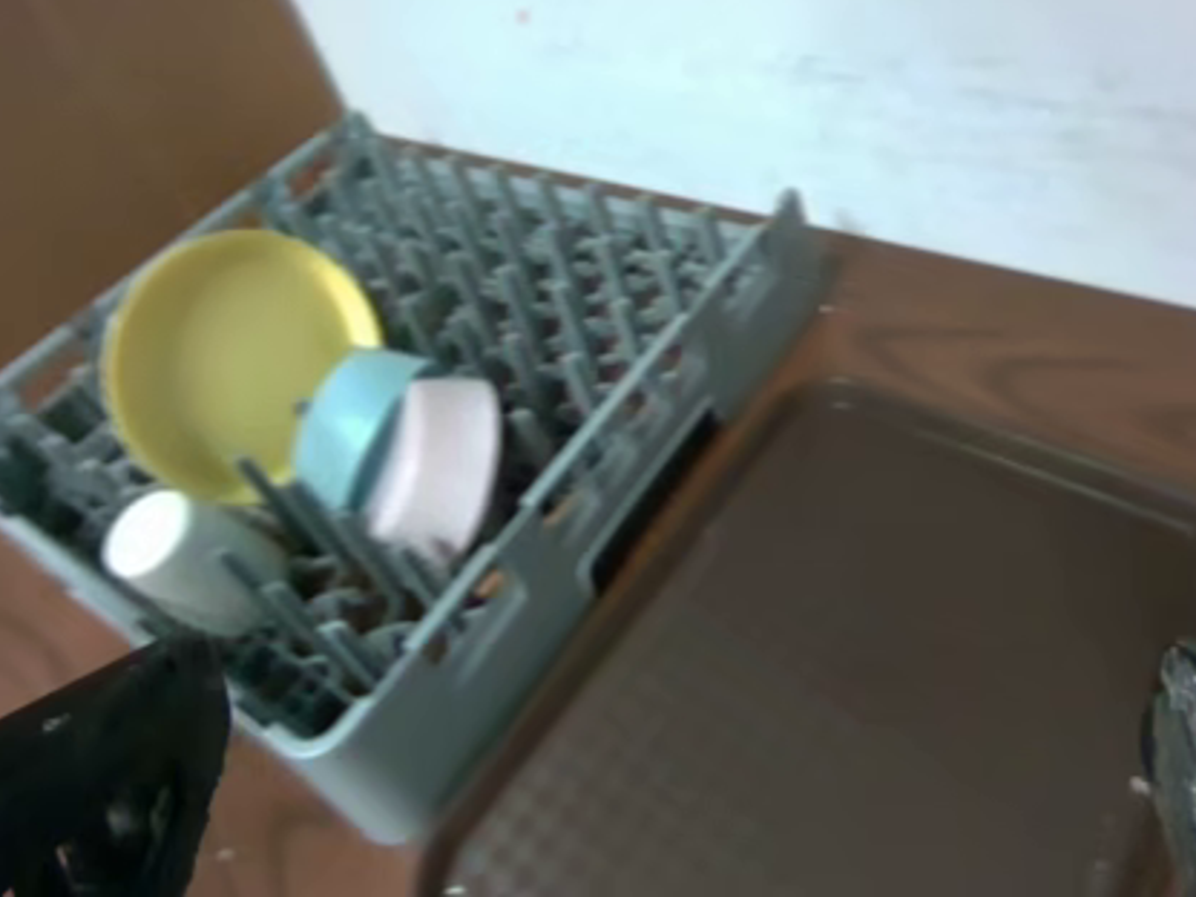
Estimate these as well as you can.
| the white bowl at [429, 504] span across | 61mm |
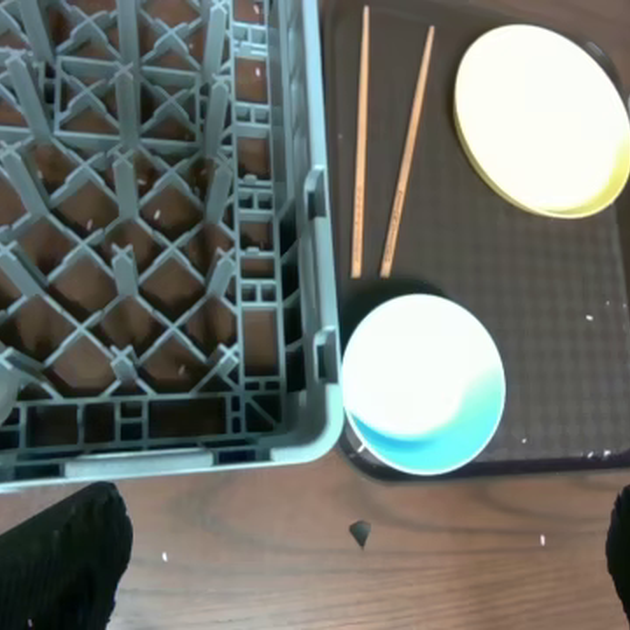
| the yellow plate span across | 184mm |
